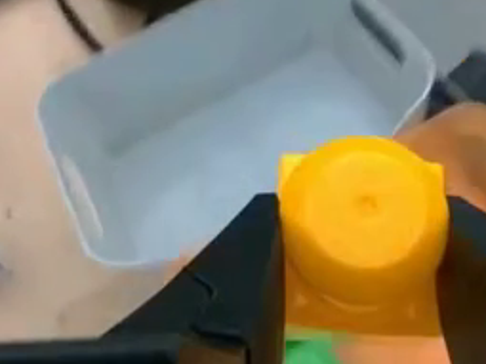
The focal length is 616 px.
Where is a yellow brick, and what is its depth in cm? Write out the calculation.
Pixel: (359, 222)
Endpoints: (364, 138), (364, 334)
Size in pixels = 334 - 138 = 196 px
Real size ≈ 3.0 cm
Depth = focal length × real size / size in pixels = 616 × 3.0 / 196 = 9.4 cm
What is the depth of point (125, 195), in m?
0.388
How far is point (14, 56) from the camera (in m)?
0.484
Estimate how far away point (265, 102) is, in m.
0.415
